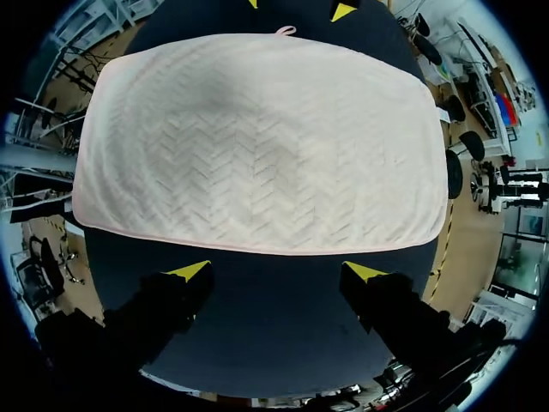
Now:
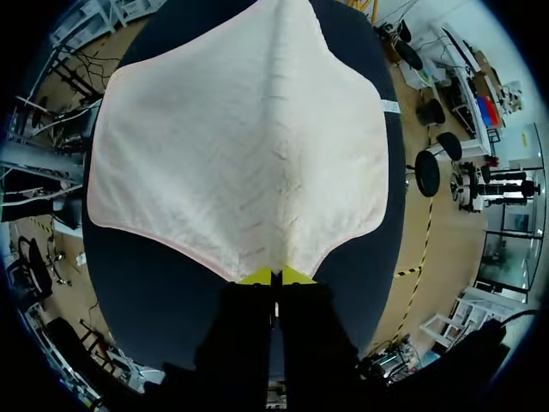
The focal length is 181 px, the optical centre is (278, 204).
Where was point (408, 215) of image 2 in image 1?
hidden
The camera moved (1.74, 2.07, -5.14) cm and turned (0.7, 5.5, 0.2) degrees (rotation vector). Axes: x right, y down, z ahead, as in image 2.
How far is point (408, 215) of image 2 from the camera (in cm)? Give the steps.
Match in image 1: hidden, so can't triangulate
Estimated depth ≈ 120.8 cm
